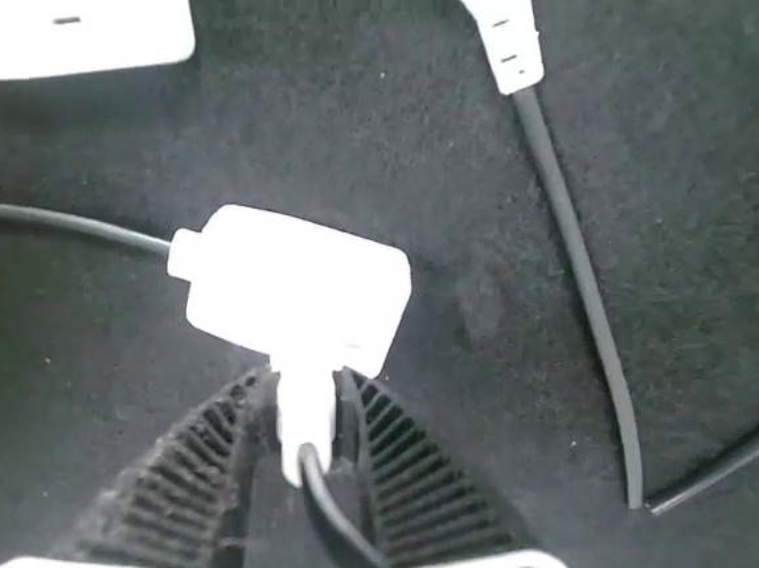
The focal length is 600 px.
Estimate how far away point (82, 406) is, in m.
0.170
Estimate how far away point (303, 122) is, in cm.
13.8
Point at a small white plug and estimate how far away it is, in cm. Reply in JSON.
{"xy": [308, 420], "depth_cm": 11.8}
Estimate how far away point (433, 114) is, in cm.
13.7
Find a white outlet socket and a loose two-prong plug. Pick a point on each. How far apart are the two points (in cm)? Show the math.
White outlet socket: pixel (295, 292), depth ≈ 13.1 cm
Loose two-prong plug: pixel (505, 40), depth ≈ 12.7 cm
Gap in the image plane ≈ 6.9 cm
Depth gap = 13.1 - 12.7 = 0.4 cm
Straight-line distance = √(gap in the image plane² + depth gap²) = √(6.9² + 0.4²) = 6.9 cm
